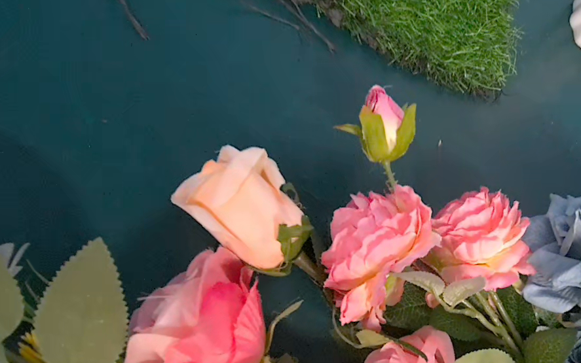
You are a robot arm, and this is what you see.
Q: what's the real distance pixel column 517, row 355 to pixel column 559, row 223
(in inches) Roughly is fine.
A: 3 in
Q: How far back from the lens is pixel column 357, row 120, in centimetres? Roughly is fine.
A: 28 cm
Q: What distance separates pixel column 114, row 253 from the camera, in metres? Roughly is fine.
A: 0.23 m
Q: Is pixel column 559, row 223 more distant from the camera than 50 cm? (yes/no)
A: no
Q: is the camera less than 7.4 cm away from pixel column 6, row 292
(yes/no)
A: no
